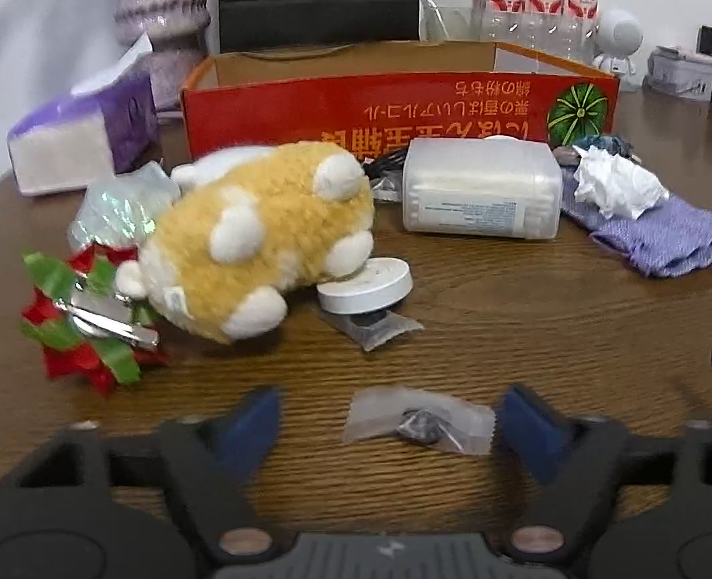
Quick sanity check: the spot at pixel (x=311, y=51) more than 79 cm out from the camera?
No.
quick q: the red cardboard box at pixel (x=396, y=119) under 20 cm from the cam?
No.
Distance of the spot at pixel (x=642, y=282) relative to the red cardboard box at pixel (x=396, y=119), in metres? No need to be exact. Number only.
0.19
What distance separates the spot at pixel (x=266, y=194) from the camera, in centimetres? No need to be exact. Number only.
19
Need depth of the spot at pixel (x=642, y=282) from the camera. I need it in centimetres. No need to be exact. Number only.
22
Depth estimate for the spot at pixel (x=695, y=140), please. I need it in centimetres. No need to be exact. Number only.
44
